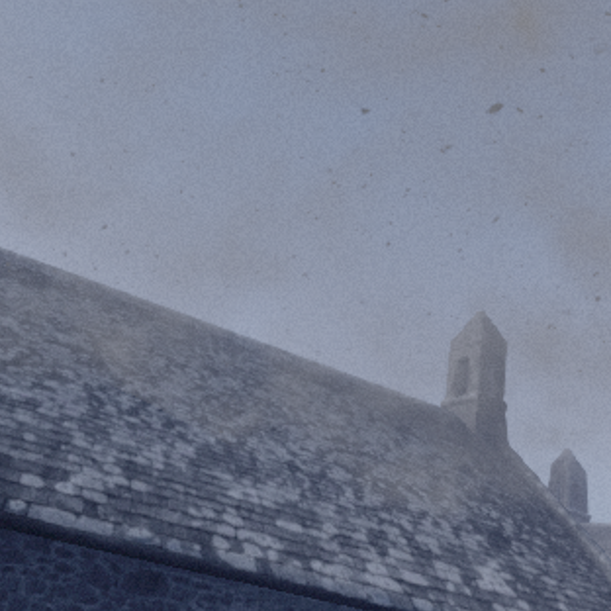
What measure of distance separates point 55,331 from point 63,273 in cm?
320

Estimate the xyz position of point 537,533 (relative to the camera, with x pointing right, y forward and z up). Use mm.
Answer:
(5940, 16753, -5881)

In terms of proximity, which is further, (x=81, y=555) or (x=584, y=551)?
(x=584, y=551)

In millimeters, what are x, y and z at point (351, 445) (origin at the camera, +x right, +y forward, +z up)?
(1108, 15940, -3504)

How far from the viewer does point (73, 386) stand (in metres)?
12.3

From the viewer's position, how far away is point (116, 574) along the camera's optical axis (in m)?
9.51

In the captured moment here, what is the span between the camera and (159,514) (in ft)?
34.3

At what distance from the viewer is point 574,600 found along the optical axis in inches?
580

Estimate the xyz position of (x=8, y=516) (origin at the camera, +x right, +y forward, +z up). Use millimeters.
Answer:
(-4234, 8851, -2991)

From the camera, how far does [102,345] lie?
1444cm

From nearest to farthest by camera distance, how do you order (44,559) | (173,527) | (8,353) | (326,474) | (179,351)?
1. (44,559)
2. (173,527)
3. (8,353)
4. (326,474)
5. (179,351)

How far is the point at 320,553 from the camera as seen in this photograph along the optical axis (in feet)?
38.2

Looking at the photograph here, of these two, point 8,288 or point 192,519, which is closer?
point 192,519

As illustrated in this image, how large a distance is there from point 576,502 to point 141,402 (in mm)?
31779

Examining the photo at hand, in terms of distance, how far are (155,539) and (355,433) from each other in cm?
767

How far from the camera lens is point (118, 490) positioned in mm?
10425

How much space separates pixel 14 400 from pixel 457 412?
49.4ft

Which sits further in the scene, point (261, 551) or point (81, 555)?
point (261, 551)

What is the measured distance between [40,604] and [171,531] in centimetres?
213

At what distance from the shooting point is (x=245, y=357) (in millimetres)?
17801

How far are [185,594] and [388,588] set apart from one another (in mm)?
3904

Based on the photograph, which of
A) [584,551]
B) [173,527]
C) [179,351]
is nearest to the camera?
[173,527]

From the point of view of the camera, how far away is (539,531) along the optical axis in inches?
666
